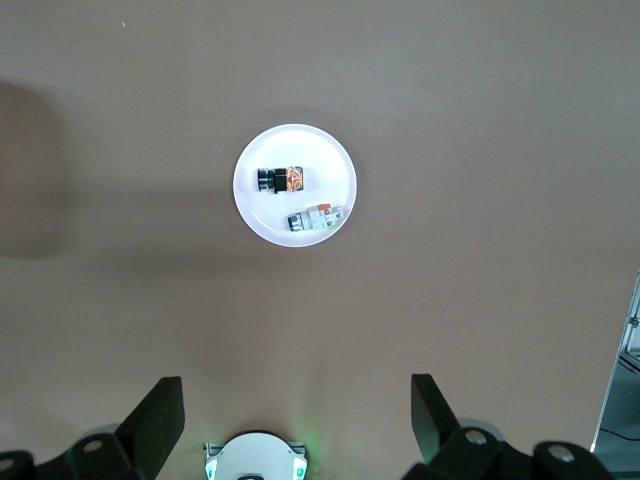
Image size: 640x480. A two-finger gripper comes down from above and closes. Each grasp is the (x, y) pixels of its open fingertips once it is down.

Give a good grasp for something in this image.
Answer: [[227, 184], [252, 185]]

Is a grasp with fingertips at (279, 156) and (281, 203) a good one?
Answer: Yes

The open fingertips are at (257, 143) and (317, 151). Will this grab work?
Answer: No

